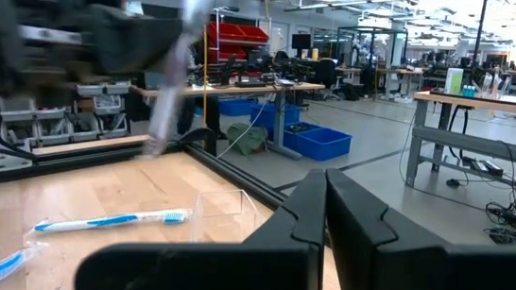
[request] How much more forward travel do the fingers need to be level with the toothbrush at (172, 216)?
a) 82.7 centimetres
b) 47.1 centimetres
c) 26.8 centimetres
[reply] c) 26.8 centimetres
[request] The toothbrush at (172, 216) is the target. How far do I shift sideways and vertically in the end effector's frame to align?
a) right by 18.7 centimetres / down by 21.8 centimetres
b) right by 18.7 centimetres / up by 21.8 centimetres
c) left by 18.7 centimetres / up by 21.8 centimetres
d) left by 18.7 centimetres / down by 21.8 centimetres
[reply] d) left by 18.7 centimetres / down by 21.8 centimetres
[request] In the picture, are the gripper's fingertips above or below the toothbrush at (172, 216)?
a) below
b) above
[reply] b) above
